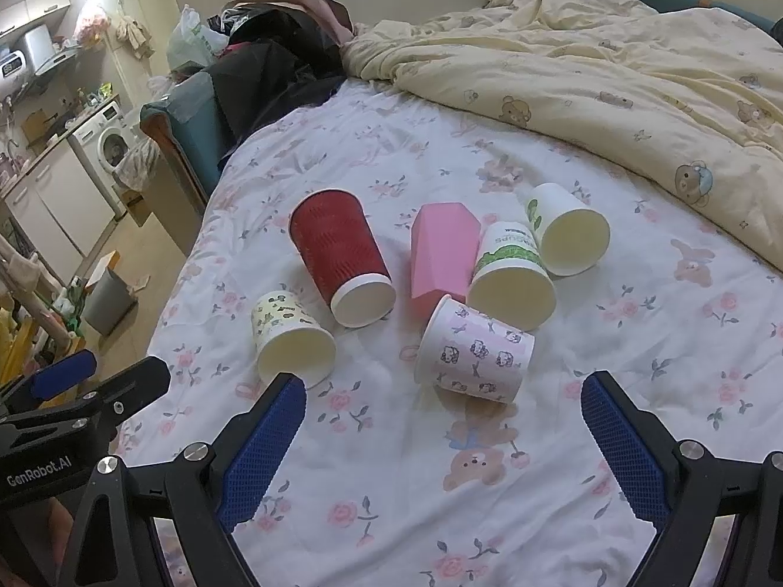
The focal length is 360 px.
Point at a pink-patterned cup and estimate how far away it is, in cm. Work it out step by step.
Pixel: (469, 352)
Edge pixels: (423, 335), (523, 377)
Span in the image = √((523 − 423)² + (377 − 335)²) = 108 px
True span ≈ 7.2 cm
Distance = focal length × true span / span in the image = 360 × 7.2 / 108 = 24.0 cm
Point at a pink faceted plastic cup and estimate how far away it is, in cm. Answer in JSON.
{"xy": [446, 231], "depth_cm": 31.7}
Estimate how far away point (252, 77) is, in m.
0.70
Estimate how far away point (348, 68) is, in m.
0.91
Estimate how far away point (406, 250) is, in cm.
39.1
